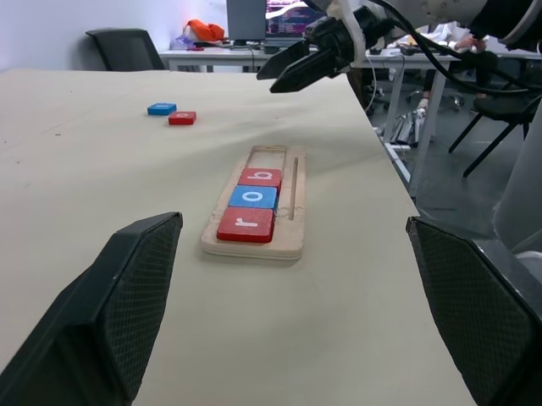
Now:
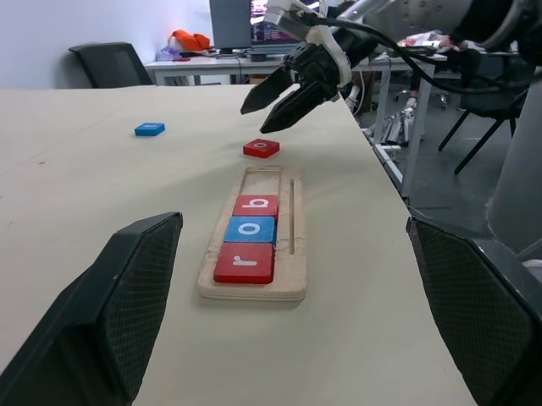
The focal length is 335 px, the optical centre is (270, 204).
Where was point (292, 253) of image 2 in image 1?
[291, 219]
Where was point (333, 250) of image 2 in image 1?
[331, 220]
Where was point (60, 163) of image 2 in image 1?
[75, 135]
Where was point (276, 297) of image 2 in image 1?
[274, 255]
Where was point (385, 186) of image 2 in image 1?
[387, 168]
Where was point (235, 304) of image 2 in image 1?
[235, 260]
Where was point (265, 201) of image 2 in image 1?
[269, 174]
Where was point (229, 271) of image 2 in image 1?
[231, 230]
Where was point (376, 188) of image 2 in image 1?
[378, 169]
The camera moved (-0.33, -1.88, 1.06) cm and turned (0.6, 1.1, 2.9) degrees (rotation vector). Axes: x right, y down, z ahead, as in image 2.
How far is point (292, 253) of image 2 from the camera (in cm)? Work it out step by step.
In image 1: (291, 219)
Lens distortion: small
Corrected for the turn = (291, 219) rotated by (-0.6, -1.1, -2.9) degrees = (285, 222)
Disparity in y = 222 − 253 = -31 px
Pixels from centre = 222 − 204 = 18 px
Depth = (focal length × move down − pixels from centre × move ahead) ÷ disparity = (335 × (-1.88) − 18 × 1.06) ÷ (-31) = (-629.8 − 19.08) ÷ (-31) = -648.88 ÷ (-31) = 20.9 cm
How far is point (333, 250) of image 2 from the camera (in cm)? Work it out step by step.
In image 1: (331, 220)
Lens distortion: small
Corrected for the turn = (331, 220) rotated by (-0.6, -1.1, -2.9) degrees = (325, 221)
Disparity in y = 221 − 250 = -29 px
Pixels from centre = 221 − 204 = 17 px
Depth = (focal length × move down − pixels from centre × move ahead) ÷ disparity = (335 × (-1.88) − 17 × 1.06) ÷ (-29) = (-629.8 − 18.02) ÷ (-29) = -647.82 ÷ (-29) = 22.3 cm
